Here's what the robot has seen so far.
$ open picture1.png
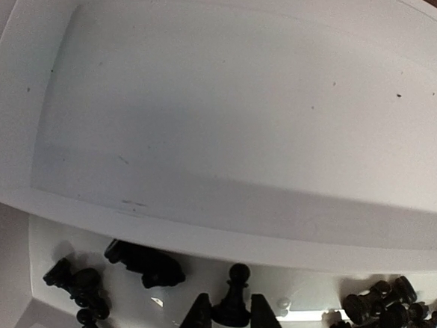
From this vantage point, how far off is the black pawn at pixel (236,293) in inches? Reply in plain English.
The camera is 3.6 inches from the black pawn at pixel (236,293).

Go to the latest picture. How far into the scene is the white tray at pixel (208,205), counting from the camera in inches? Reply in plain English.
3.9 inches.

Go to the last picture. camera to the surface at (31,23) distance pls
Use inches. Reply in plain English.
Roughly 3.1 inches from the viewpoint.

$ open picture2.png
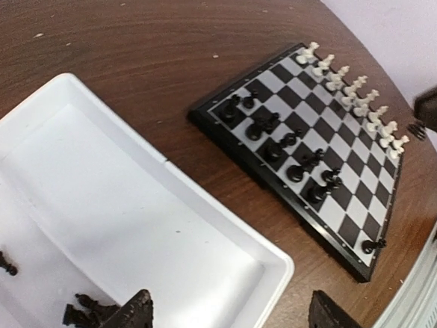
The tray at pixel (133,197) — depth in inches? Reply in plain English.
About 8.2 inches from the camera.

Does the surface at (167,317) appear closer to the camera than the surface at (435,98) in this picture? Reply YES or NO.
NO.

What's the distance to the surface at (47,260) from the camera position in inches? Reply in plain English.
It's roughly 6.3 inches from the lens.

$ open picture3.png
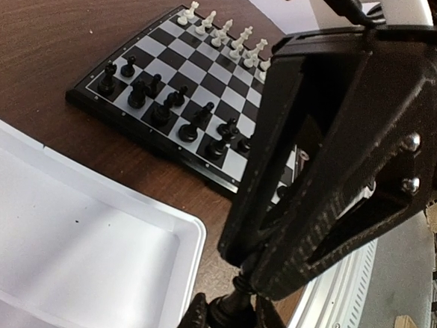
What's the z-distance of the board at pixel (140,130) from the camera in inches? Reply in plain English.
Roughly 8.9 inches.

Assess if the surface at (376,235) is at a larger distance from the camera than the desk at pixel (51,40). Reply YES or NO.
NO.

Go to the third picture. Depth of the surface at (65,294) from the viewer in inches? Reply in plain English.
I'd estimate 5.6 inches.

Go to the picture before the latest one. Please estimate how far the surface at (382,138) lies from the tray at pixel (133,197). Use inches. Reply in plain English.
15.1 inches

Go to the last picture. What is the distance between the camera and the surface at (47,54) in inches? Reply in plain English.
That's 8.6 inches.

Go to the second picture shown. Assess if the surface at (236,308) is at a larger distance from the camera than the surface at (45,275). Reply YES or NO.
YES.

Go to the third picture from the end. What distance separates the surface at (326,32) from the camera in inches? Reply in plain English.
That's 3.9 inches.

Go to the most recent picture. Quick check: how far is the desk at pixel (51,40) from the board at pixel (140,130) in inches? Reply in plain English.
Looks like 6.7 inches.

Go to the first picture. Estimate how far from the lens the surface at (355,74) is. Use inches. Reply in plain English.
Close to 3.9 inches.

